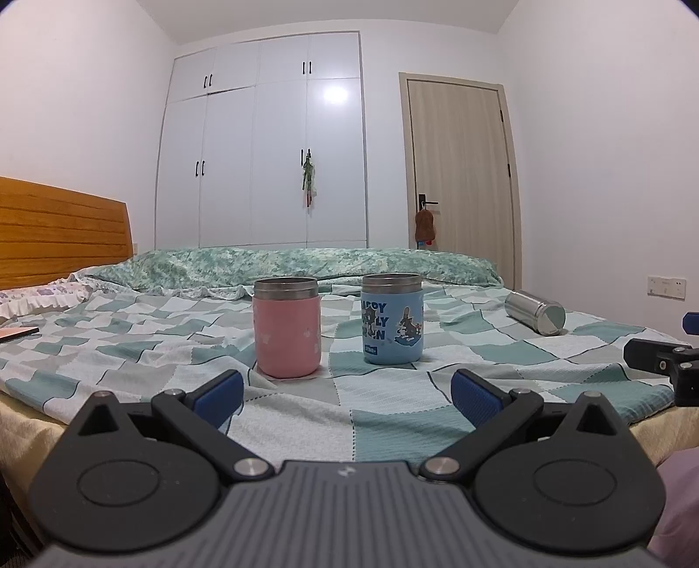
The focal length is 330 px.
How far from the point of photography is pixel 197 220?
2.356m

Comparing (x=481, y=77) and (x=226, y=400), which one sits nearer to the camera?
(x=226, y=400)

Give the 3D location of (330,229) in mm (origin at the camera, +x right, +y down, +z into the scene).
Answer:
(-125, -449, 2360)

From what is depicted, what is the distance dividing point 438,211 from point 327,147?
96.5 cm

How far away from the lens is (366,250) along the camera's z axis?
4.169 ft

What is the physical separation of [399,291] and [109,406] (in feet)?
1.152

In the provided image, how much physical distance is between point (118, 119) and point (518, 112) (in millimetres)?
3105

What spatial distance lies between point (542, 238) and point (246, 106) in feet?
8.312

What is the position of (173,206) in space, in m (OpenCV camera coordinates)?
(-1.432, -0.691, 2.346)

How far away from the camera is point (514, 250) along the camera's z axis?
2368 millimetres

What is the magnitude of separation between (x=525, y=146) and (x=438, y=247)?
1131 millimetres

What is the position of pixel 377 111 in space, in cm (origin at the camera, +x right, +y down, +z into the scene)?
(23.1, -140.0, 226.9)

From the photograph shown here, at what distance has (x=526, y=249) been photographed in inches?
91.88

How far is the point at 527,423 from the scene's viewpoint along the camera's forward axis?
0.076 meters

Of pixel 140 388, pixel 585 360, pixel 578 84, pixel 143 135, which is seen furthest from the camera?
pixel 143 135

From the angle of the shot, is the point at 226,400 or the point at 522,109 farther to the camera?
the point at 522,109

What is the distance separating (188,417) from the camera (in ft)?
0.254

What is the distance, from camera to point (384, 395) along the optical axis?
302 mm

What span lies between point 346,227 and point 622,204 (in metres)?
1.852

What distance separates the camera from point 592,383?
0.863ft

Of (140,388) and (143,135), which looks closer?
(140,388)

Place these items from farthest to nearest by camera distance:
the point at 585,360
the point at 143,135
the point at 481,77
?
the point at 481,77
the point at 143,135
the point at 585,360

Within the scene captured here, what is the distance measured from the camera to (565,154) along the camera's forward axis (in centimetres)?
166.4
